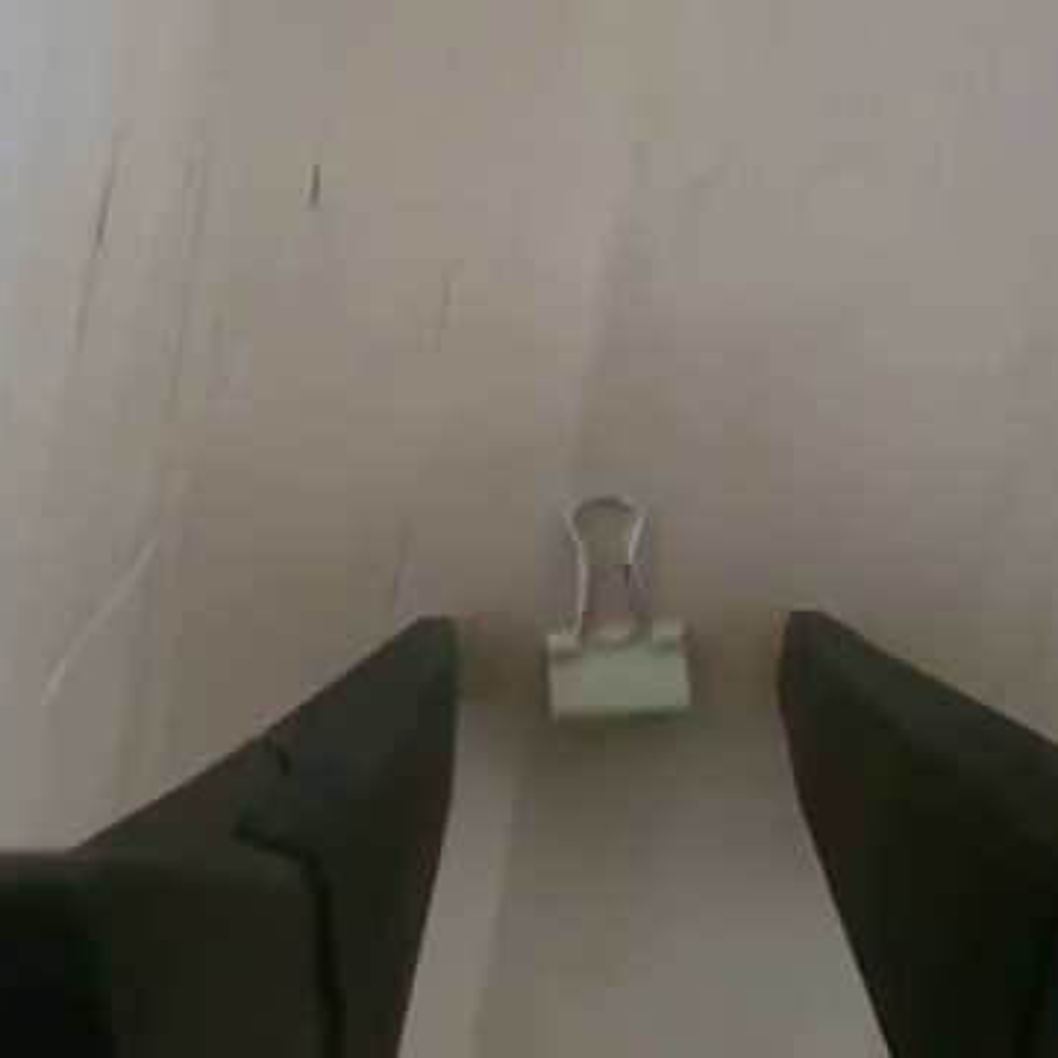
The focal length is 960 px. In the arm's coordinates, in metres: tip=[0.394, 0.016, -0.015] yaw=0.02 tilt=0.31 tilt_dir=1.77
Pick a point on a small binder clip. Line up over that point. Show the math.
Small binder clip: at (615, 662)
Spot straight below the gripper: (622, 690)
Offset right in the image ≈ -0.001 m
Offset up in the image ≈ 0.004 m
Image right, in the arm's axes = (cos(yaw), sin(yaw)) = (cos(0.02), sin(0.02)) = (1.000, 0.020)
Image up, in the arm's axes = (-sin(yaw), cos(yaw)) = (-0.020, 1.000)
Move = offset right · image right + offset up · image up = -0.001 · (1.000, 0.020) + 0.004 · (-0.020, 1.000) = (-0.001, 0.004) m
New position = tip + move = (0.394, 0.016) + (-0.001, 0.004) = (0.393, 0.020) m
Length of the move = √((-0.001)² + 0.004²) = 0.004 m
Lined up already (within 0.02 m)? 0.004 < 0.02, so yes
